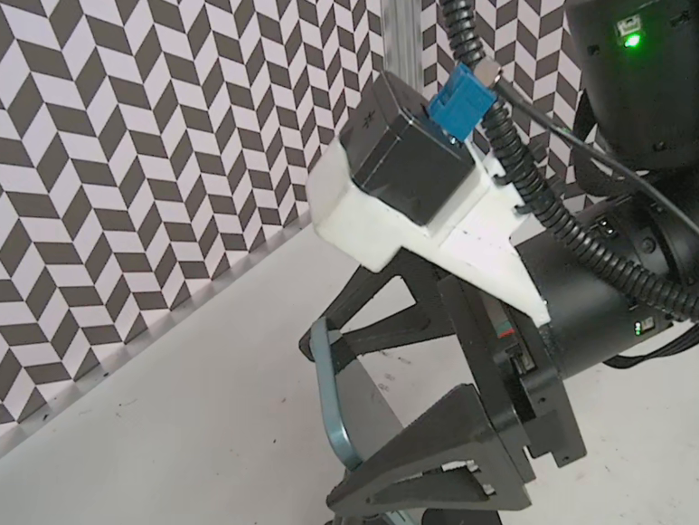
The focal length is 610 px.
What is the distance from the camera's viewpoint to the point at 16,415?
50.3 centimetres

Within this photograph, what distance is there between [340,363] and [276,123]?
38.8 centimetres

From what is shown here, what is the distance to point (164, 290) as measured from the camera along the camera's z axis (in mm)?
577

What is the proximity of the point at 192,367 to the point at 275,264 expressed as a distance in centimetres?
13.6

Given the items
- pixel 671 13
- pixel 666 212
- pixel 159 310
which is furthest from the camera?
pixel 159 310

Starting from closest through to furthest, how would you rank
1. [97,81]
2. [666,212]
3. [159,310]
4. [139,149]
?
[666,212] < [97,81] < [139,149] < [159,310]

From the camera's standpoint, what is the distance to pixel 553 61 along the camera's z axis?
62.0 cm

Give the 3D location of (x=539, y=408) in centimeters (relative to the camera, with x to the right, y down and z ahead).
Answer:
(7.0, 5.1, 21.3)

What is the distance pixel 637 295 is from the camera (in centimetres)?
20.8

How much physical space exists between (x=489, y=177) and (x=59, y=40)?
0.365 metres

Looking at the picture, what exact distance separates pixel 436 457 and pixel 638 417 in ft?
0.903

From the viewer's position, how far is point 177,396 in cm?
48.9

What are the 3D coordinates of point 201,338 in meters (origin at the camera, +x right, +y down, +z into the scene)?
(-0.123, 0.066, 0.535)

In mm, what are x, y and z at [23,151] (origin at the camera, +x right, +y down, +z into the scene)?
(-222, -68, 455)

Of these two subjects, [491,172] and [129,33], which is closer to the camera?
[491,172]

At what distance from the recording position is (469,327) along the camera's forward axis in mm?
225

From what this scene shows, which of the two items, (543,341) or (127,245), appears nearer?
(543,341)

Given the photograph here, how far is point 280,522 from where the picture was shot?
0.395 meters

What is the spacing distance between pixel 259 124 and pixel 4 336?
275 mm

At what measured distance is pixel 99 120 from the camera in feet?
1.603

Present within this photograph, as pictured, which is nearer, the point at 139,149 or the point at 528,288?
the point at 528,288

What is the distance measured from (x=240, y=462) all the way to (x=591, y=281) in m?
0.302

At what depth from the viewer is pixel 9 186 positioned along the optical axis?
45.6cm
